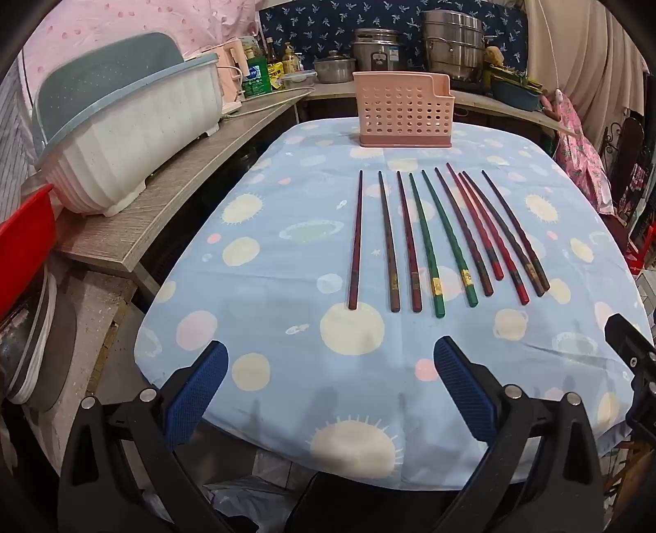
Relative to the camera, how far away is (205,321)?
0.23 metres

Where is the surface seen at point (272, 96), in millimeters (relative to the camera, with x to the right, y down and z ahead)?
(-186, -558, 681)

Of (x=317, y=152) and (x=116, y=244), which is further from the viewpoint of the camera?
(x=317, y=152)

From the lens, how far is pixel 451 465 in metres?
0.12

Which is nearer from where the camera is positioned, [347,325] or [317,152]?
[347,325]

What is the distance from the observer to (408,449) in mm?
135

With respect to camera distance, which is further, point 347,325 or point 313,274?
point 313,274

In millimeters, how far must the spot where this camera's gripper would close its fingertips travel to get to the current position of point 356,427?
86

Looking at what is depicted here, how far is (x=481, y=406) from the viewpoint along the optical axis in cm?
6.3

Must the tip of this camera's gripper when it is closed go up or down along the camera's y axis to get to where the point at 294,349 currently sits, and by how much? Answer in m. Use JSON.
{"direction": "down", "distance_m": 0.035}

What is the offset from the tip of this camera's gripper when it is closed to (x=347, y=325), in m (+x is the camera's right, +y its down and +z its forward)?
(0.016, 0.016, 0.079)

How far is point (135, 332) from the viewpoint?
294 millimetres

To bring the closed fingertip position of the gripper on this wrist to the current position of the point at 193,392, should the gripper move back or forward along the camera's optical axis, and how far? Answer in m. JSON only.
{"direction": "back", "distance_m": 0.056}

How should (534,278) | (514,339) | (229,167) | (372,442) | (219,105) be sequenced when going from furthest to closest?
1. (229,167)
2. (219,105)
3. (534,278)
4. (514,339)
5. (372,442)

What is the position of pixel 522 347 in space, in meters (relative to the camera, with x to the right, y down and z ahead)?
(0.170, 0.071, 0.165)

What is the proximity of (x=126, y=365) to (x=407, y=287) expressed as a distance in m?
0.40

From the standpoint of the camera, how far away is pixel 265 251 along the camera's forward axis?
0.28m

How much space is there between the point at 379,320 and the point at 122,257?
0.922ft

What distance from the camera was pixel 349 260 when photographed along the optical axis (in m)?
0.26

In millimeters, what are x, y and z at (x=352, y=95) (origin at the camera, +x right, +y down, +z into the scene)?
(80, -568, 699)

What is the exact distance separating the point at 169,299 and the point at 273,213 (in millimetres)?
174

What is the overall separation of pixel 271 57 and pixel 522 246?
1342 mm

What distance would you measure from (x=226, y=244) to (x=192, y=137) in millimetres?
286

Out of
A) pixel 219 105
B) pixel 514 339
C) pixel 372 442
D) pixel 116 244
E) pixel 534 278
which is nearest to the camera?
pixel 372 442

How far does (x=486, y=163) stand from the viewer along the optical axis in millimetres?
365

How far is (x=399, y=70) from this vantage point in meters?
0.84

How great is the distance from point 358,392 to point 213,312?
15.9 cm
